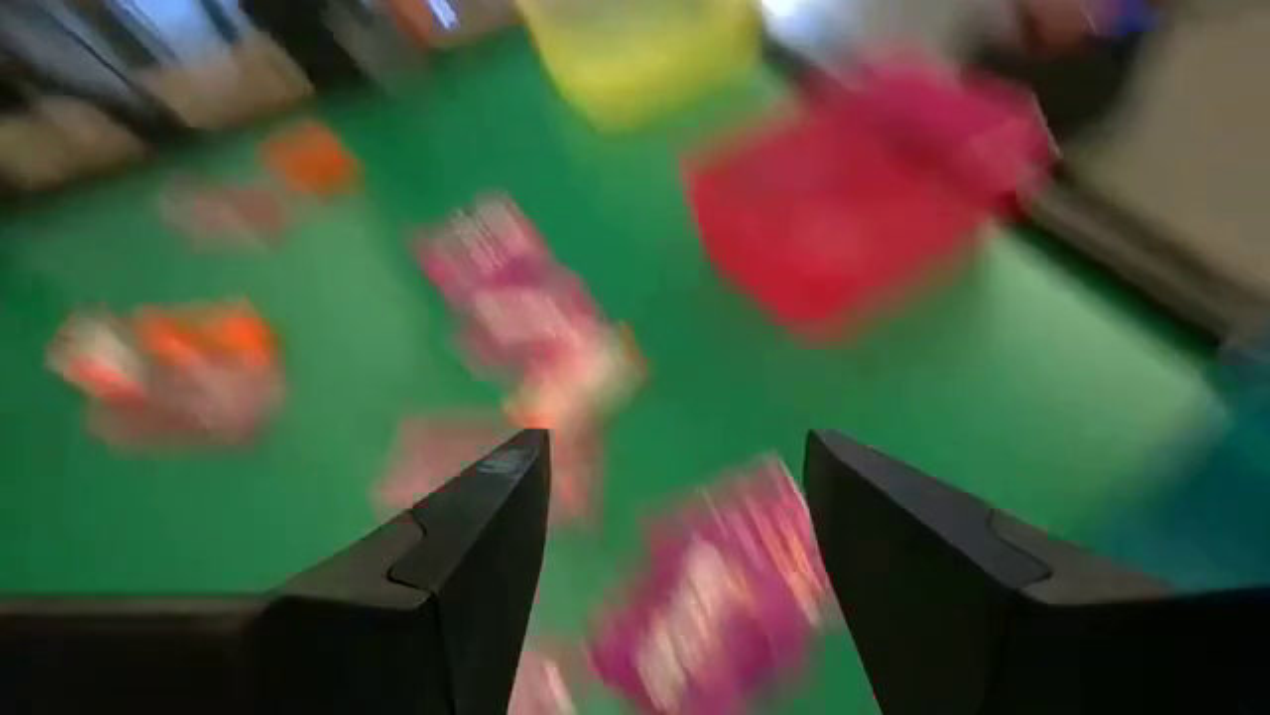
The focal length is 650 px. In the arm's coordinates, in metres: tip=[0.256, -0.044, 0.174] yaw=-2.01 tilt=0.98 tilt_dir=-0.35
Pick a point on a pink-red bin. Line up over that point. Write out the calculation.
Pink-red bin: pixel (872, 189)
Spot straight below the gripper: (722, 663)
Offset right in the picture ≈ 0.101 m
Offset up in the picture ≈ 0.233 m
Picture right, in the arm's axes = (cos(yaw), sin(yaw)) = (cos(-2.01), sin(-2.01)) = (-0.425, -0.905)
Picture up, in the arm's axes = (-sin(yaw), cos(yaw)) = (0.905, -0.425)
Move = offset right × picture right + offset up × picture up = 0.101 × (-0.425, -0.905) + 0.233 × (0.905, -0.425) = (0.168, -0.190) m
New position = tip + move = (0.256, -0.044) + (0.168, -0.190) = (0.424, -0.234) m
Distance to move = √(0.168² + (-0.190)²) = 0.254 m
Lined up already (within 0.02 m)? 0.254 ≥ 0.02, so no
